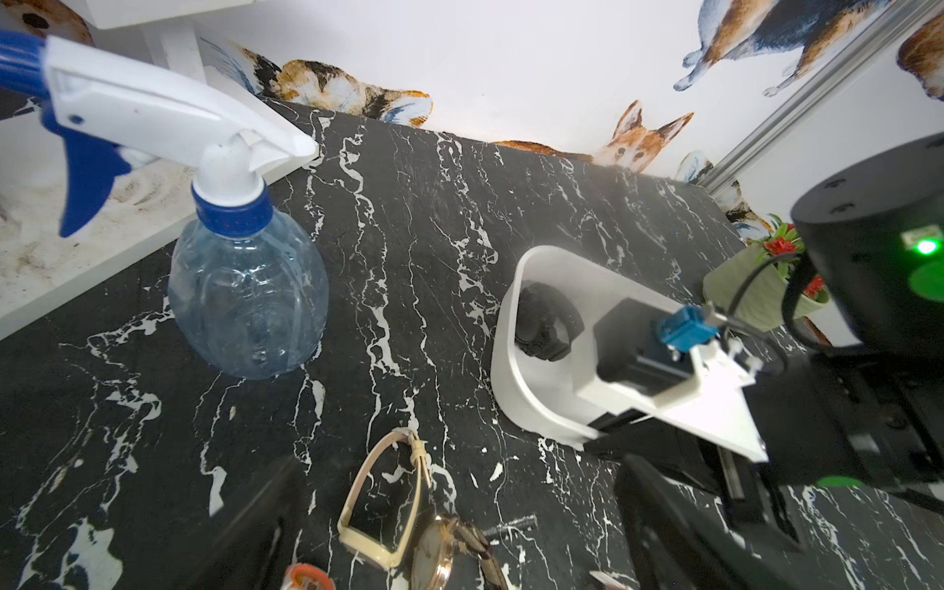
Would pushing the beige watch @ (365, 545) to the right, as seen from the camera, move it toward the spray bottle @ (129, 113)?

no

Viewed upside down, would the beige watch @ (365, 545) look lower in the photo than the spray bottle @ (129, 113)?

no

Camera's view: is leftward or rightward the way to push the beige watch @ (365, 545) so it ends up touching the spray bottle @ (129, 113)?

leftward

